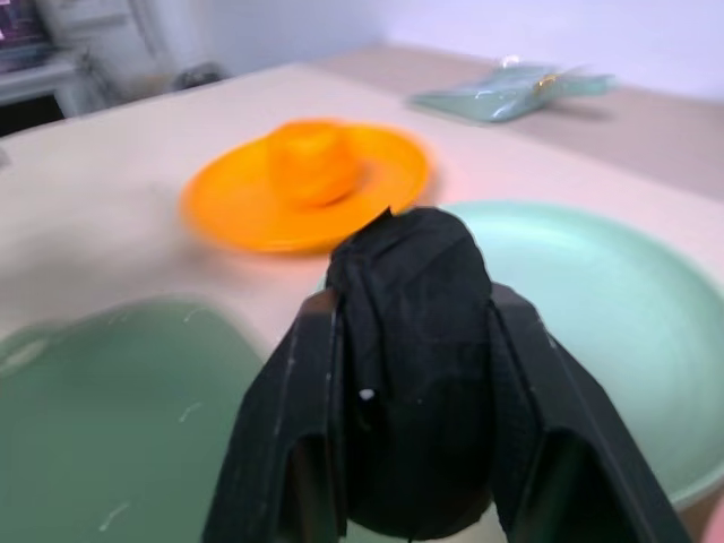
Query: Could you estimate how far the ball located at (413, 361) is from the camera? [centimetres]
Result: 7.0 centimetres
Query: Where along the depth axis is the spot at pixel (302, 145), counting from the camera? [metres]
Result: 0.321 metres
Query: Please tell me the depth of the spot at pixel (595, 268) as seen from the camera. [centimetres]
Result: 24.2 centimetres
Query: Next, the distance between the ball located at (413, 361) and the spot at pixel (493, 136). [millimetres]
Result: 387 millimetres
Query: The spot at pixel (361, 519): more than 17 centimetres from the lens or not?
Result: No
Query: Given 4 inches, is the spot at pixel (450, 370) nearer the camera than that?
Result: Yes
